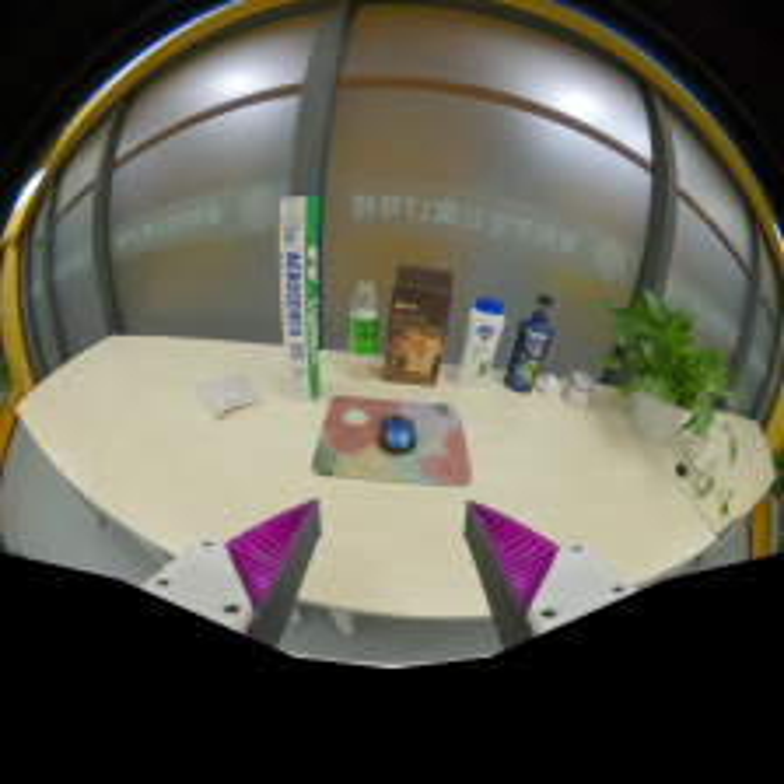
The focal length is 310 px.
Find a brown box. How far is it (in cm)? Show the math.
Pixel: (421, 306)
Opposite edges: (391, 321), (447, 330)
Apparent size = sqrt((447 - 391)^2 + (330 - 321)^2) = 57 px
Real size: about 11.1 cm
Depth = focal length * real size / apparent size = 310 * 11.1 / 57 = 60.4 cm
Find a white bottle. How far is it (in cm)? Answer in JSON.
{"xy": [484, 323], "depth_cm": 59.8}
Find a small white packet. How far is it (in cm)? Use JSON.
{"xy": [222, 397], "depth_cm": 53.9}
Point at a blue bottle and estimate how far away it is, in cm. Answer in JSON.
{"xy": [533, 337], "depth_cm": 60.9}
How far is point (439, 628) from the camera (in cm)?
81.1
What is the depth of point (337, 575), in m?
0.321
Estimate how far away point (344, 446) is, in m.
0.503
